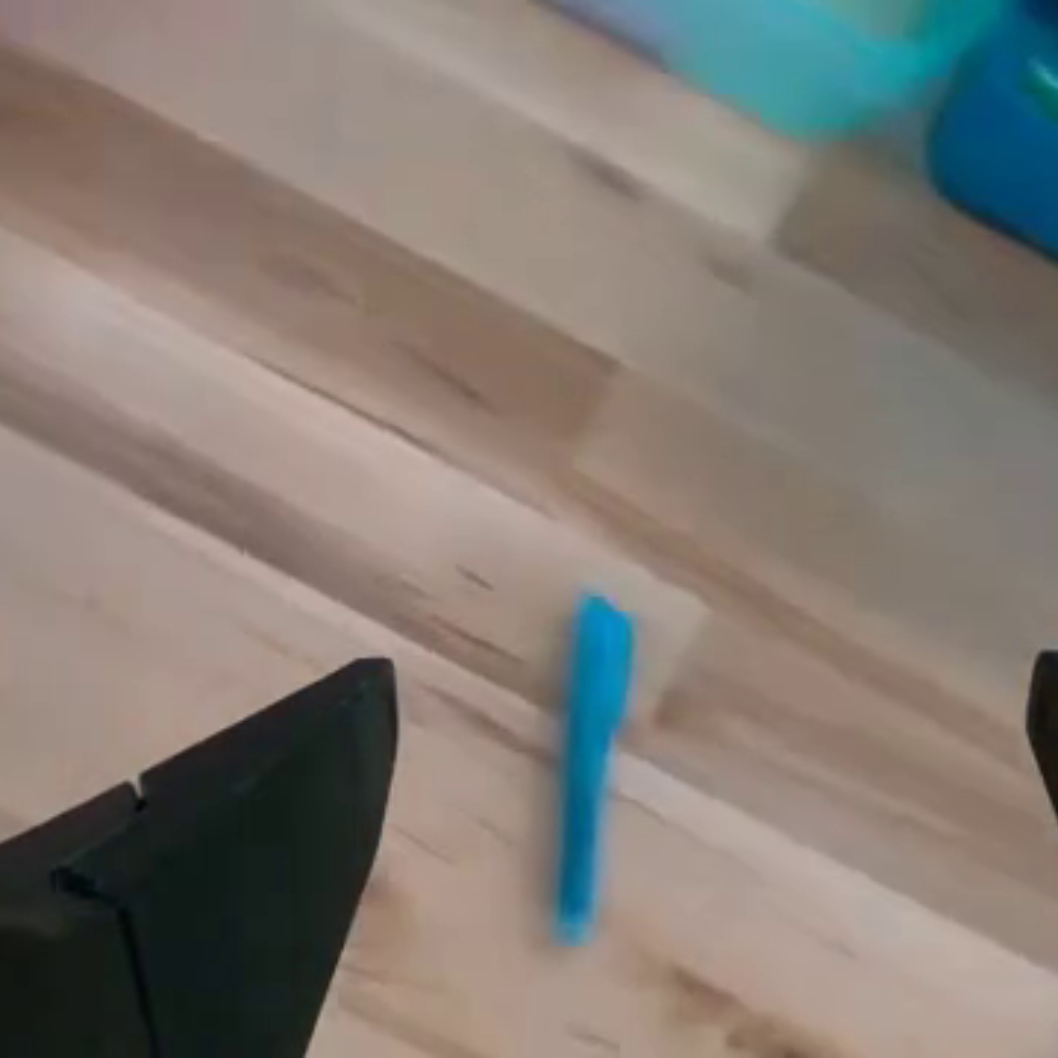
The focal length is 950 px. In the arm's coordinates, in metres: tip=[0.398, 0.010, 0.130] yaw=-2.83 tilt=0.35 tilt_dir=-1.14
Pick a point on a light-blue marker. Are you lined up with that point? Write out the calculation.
Light-blue marker: at (589, 753)
Where the gripper would land: (704, 593)
Error right in the image ≈ -0.029 m
Error up in the image ≈ -0.042 m
Image right, in the arm's axes = (cos(yaw), sin(yaw)) = (cos(-2.83), sin(-2.83)) = (-0.952, -0.307)
Image up, in the arm's axes = (-sin(yaw), cos(yaw)) = (0.307, -0.952)
Move = error right * image right + error up * image up = -0.029 * (-0.952, -0.307) + (-0.042) * (0.307, -0.952) = (0.015, 0.049) m
Target = tip + move = (0.398, 0.010) + (0.015, 0.049) = (0.413, 0.059) m
Distance to move = sqrt(0.015^2 + 0.049^2) = 0.051 m
Lined up (within 0.02 m)? 0.051 >= 0.02, so no
